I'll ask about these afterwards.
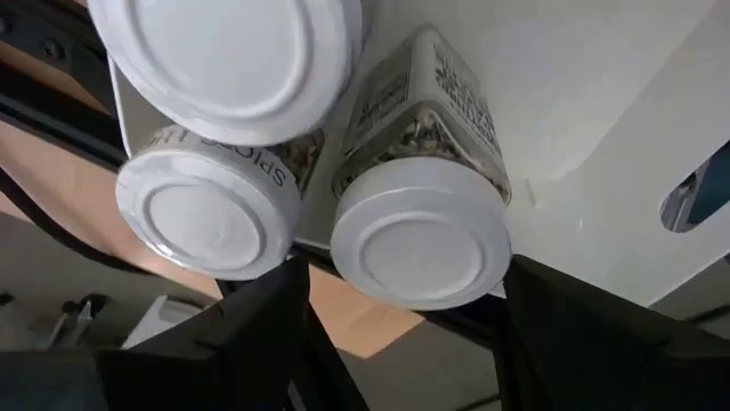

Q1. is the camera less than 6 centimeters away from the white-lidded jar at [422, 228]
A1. nope

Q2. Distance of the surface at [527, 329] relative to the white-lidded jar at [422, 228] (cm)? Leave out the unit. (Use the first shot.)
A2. 3.7

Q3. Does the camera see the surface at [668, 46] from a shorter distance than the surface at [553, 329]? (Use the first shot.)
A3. nope

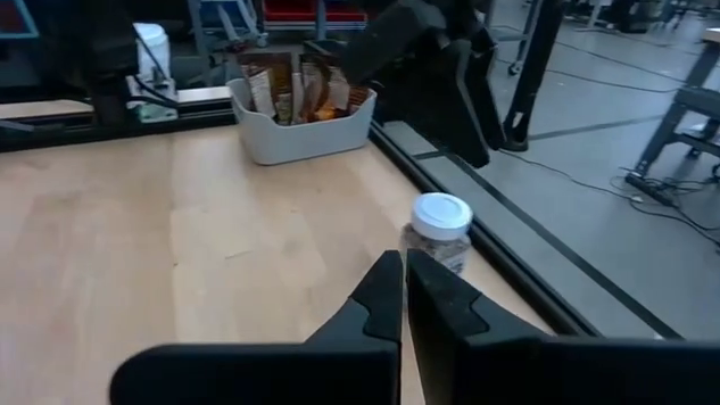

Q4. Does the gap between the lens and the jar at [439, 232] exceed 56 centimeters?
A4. nope

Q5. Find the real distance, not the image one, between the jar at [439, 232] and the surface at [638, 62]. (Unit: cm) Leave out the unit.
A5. 537.4

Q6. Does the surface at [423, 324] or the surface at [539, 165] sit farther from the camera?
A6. surface at [539, 165]

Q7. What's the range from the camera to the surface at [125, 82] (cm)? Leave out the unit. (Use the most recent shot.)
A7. 53.9

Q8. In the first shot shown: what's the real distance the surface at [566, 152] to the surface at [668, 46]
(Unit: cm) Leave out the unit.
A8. 5.8

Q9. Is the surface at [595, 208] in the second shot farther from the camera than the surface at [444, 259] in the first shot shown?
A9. yep

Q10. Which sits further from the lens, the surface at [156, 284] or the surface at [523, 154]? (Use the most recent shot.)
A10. surface at [523, 154]

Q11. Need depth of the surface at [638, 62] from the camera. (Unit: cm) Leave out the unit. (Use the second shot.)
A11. 423.8

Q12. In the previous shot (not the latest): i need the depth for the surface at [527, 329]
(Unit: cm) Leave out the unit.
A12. 9.2

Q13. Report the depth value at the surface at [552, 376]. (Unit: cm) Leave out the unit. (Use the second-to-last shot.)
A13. 8.2

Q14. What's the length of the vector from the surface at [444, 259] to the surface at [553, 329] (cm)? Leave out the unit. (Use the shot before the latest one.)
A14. 2.8

